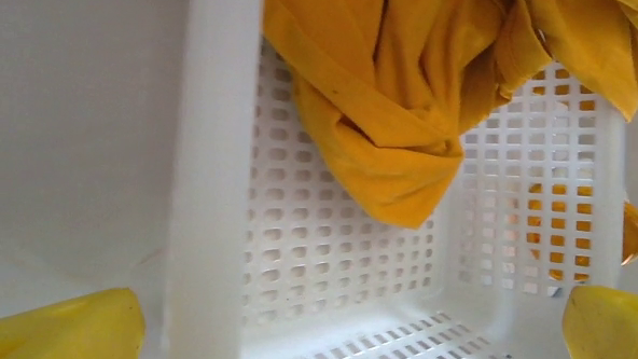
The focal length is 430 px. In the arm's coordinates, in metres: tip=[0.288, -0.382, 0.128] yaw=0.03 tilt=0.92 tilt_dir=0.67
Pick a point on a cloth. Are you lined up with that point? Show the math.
Cloth: pixel (417, 5)
Going straight down, the gripper lands at: (159, 250)
Gap right in the picture ≈ 0.102 m
Gap up in the picture ≈ 0.111 m
Picture right, in the arm's axes = (cos(yaw), sin(yaw)) = (cos(0.03), sin(0.03)) = (1.000, 0.030)
Picture up, in the arm's axes = (-sin(yaw), cos(yaw)) = (-0.030, 1.000)
Move = gap right × picture right + gap up × picture up = 0.102 × (1.000, 0.030) + 0.111 × (-0.030, 1.000) = (0.099, 0.114) m
New position = tip + move = (0.288, -0.382) + (0.099, 0.114) = (0.387, -0.268) m
Distance to move = √(0.099² + 0.114²) = 0.151 m
Lined up (within 0.02 m)? 0.151 ≥ 0.02, so no
